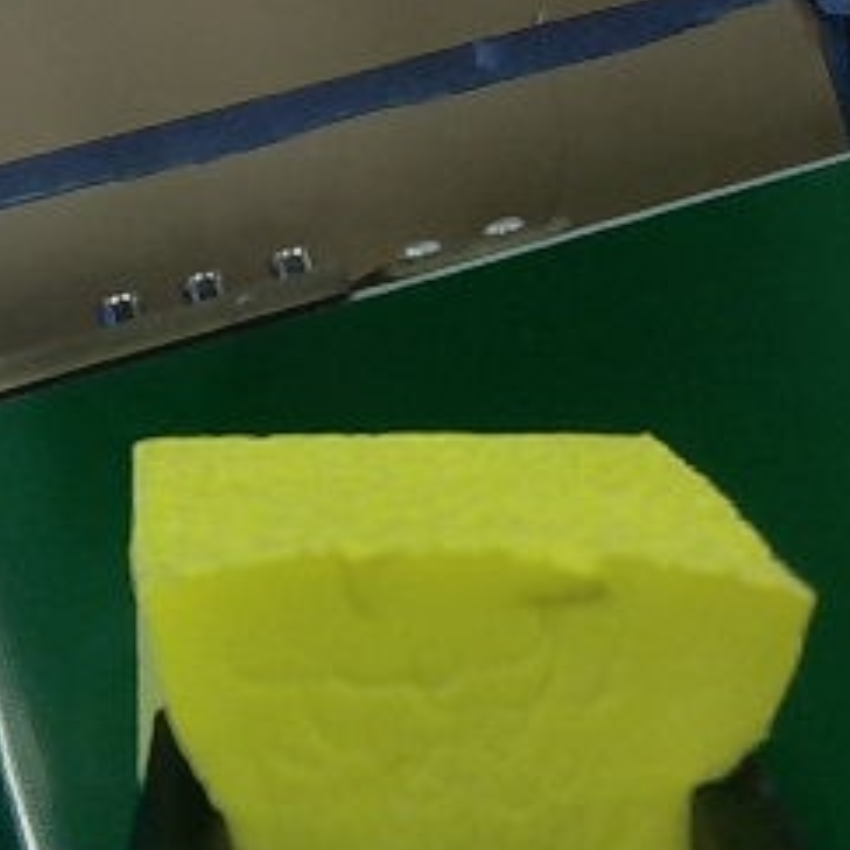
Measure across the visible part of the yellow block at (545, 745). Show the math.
Real size ≈ 4.7 cm
Edge pixels: (183, 745), (753, 745)
Apparent size = 753 - 183 = 570 px
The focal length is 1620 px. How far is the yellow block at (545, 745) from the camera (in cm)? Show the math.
Distance = focal length * real size / apparent size = 1620 * 4.7 / 570 = 13.4 cm
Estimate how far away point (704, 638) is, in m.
0.132
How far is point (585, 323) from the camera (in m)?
0.259
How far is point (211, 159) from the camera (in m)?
0.325
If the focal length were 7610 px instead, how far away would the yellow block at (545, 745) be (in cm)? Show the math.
Distance = focal length * real size / apparent size = 7610 * 4.7 / 570 = 62.7 cm
